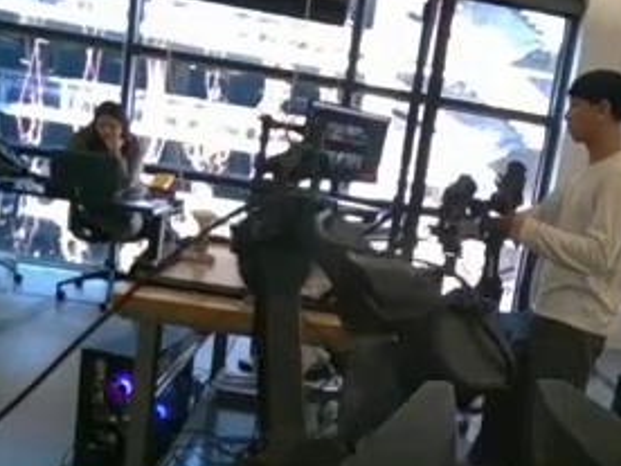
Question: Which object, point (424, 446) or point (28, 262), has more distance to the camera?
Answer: Point (28, 262)

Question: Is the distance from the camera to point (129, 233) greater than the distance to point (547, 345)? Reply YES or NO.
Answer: YES

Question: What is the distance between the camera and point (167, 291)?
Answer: Approx. 2.10m

